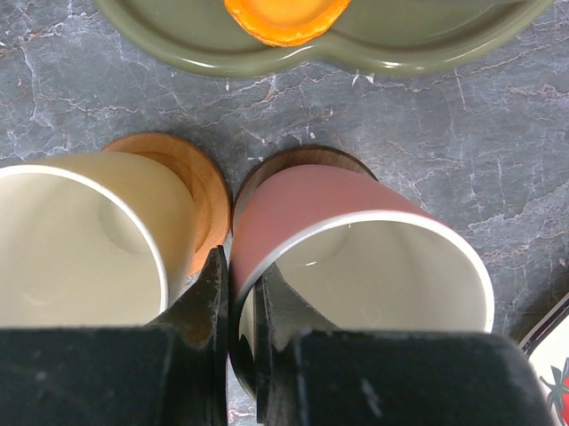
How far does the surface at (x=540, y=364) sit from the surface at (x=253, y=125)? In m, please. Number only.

0.229

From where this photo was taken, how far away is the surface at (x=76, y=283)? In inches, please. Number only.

6.7

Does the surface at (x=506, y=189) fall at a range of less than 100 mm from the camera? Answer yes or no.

no

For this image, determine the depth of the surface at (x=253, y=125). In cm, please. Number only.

21.3

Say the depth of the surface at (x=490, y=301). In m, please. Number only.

0.120

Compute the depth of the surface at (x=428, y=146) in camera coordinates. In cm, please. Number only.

21.9

